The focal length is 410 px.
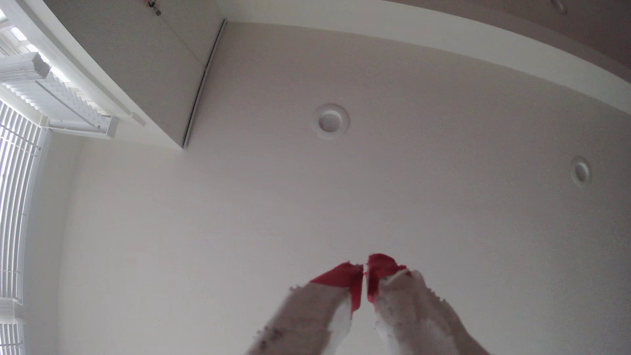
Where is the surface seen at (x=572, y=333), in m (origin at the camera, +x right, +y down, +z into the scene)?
(0.530, 0.325, 0.674)

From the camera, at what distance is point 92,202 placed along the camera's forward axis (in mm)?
740

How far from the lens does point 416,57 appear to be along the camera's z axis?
0.815 metres

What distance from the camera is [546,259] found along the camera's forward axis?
0.715 m

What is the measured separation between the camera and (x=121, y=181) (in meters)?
0.751

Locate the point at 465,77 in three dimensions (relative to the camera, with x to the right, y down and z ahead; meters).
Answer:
(0.288, -0.235, 0.807)

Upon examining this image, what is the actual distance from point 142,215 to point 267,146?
0.961ft

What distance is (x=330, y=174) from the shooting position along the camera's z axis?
2.465ft

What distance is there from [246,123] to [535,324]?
28.20 inches

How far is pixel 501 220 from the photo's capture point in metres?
0.733

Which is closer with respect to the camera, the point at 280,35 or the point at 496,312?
the point at 496,312

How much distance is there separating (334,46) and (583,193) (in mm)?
653

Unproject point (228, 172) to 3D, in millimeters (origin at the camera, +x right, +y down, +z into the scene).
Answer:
(-194, -25, 752)

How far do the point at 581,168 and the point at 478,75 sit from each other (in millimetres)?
329

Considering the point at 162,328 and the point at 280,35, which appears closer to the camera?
the point at 162,328

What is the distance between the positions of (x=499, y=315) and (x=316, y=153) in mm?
475

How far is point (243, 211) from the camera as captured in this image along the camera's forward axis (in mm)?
735

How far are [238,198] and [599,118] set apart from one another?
88.1 cm

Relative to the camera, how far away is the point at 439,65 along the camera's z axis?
2.661 ft

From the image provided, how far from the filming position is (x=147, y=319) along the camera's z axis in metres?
0.681
